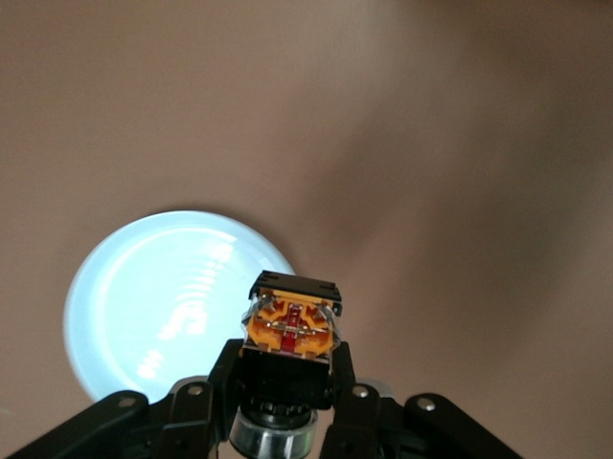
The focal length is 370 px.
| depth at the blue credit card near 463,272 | Not in this picture. |
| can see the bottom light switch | No. |
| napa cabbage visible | No. |
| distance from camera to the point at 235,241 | 0.295 m. |
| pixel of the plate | 152,306 |
